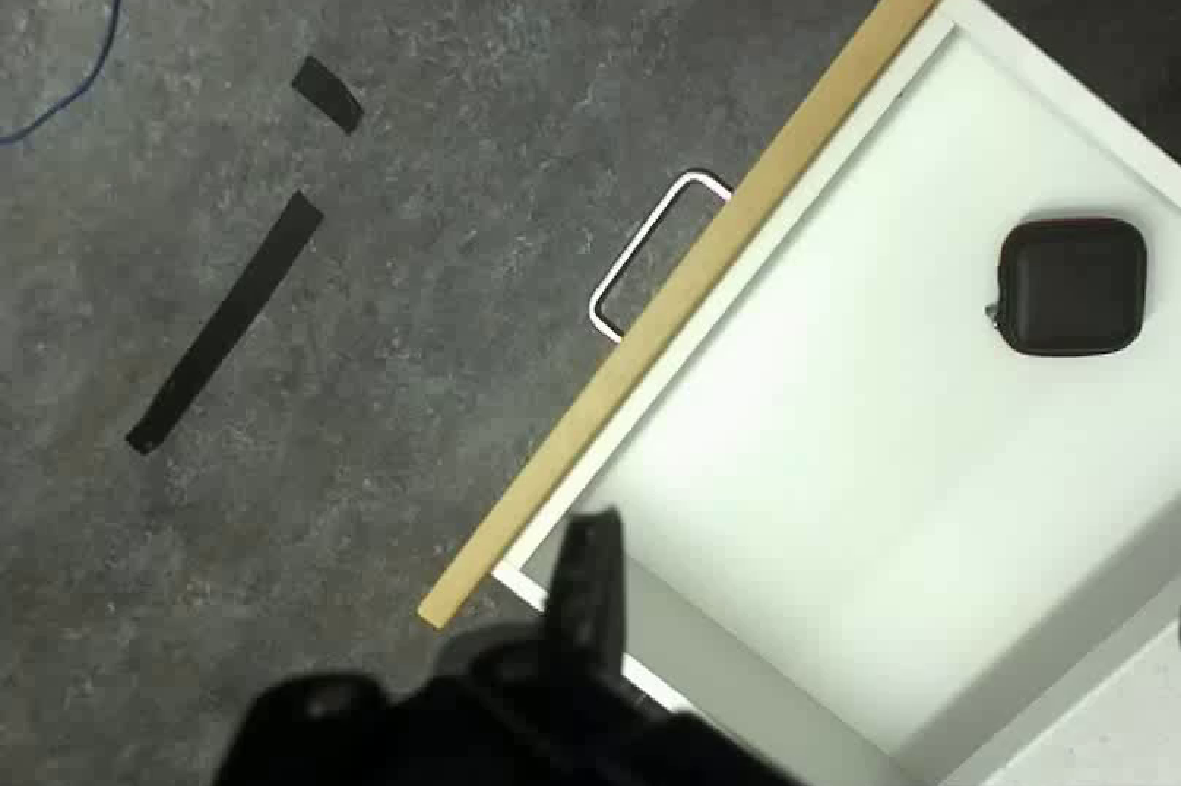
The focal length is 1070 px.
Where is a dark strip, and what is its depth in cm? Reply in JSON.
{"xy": [224, 325], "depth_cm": 149.4}
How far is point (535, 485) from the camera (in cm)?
55.5
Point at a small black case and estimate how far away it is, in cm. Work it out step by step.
Pixel: (1073, 288)
Edge pixels: (997, 287), (1146, 287)
Span in pixels = 1146 − 997 = 149 px
Physical span ≈ 7.4 cm
Distance = focal length × physical span / span in pixels = 1070 × 7.4 / 149 = 53.1 cm
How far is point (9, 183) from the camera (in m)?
1.488
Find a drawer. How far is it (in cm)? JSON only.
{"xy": [866, 447], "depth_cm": 63.3}
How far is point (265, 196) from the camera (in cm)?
142.5
